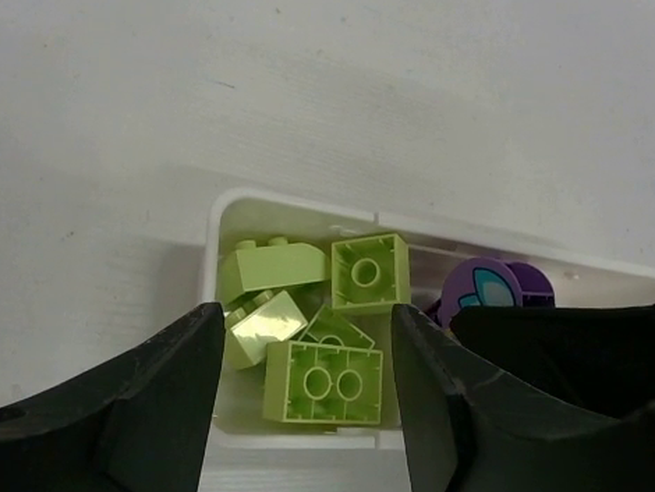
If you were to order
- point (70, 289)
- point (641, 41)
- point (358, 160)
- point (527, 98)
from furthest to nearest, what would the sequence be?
point (641, 41) → point (527, 98) → point (358, 160) → point (70, 289)

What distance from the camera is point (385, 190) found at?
32.1 centimetres

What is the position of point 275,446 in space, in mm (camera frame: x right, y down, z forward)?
(-19, 72, 195)

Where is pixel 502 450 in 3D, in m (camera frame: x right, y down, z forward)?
(0.019, 0.023, 0.060)

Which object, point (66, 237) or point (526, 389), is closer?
point (526, 389)

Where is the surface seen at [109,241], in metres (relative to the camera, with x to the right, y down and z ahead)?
(-0.099, -0.002, 0.248)

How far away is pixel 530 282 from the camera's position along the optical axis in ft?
0.793

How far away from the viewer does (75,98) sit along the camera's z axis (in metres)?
0.260

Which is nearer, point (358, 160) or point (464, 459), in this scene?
point (464, 459)

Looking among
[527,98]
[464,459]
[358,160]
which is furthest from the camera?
[527,98]

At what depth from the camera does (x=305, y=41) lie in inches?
12.83

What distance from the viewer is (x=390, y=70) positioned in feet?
1.141

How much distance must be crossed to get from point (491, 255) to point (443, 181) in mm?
86

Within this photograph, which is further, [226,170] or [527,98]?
[527,98]

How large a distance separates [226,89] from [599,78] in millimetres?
320

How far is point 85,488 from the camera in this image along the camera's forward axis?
6.5 centimetres

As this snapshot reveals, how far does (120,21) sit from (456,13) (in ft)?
0.761

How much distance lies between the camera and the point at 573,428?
64mm

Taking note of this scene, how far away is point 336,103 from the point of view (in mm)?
323

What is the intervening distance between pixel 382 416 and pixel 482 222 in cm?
16.0

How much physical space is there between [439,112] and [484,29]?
0.300ft

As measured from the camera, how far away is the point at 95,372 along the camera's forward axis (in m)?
0.095

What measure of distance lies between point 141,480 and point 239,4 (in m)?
0.288
